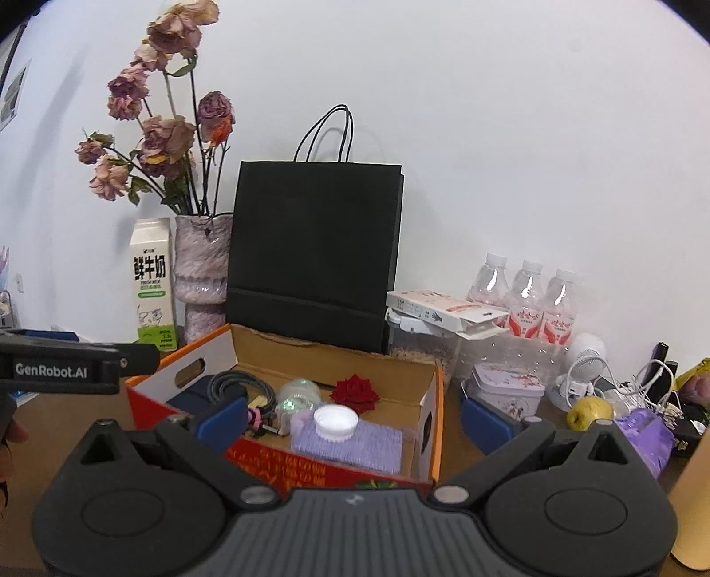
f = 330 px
Guess how far the floral tin @ x=506, y=386 is from the lens.
Roughly 416 millimetres
Under 160 millimetres from the camera, the orange-and-red cardboard box @ x=436, y=399? Yes or no?
No
In this picture, how far from the camera is the purple knitted cloth @ x=377, y=444?
Roughly 298 millimetres
Depth estimate for the yellow-green fruit @ x=587, y=410, please.
Roughly 365 millimetres
Which sits further from the lens, the surface at x=404, y=77 or the surface at x=187, y=424?
The surface at x=404, y=77
Nearer to camera: the white cap @ x=335, y=421, or the surface at x=447, y=308?
The white cap @ x=335, y=421
